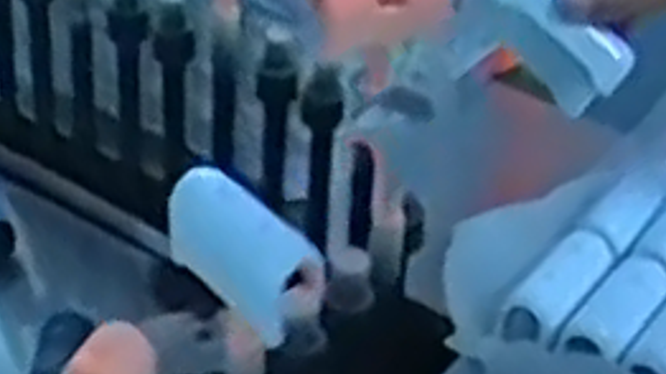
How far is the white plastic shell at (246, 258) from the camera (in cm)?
60.5
